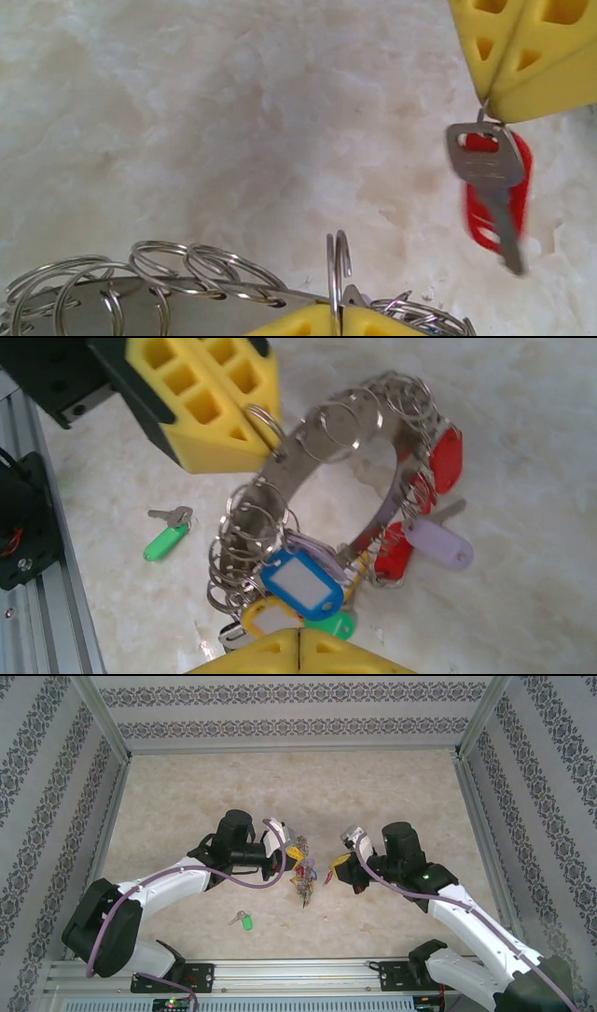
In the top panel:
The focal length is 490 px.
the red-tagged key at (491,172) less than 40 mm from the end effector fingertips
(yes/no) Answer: No.
